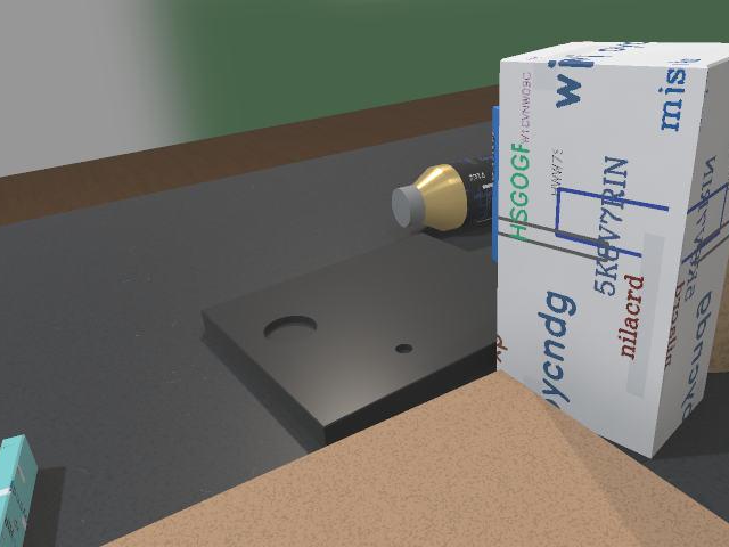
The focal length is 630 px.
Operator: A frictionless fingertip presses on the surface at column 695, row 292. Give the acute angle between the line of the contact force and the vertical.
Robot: 90 degrees
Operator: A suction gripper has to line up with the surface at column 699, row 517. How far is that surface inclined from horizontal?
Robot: 0 degrees
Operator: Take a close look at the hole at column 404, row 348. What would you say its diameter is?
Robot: 0.9 cm
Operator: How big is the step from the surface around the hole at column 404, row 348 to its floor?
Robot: 0.3 cm
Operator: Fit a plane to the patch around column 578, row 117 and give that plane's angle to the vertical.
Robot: 0 degrees
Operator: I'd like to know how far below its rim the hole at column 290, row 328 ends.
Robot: 0.4 cm
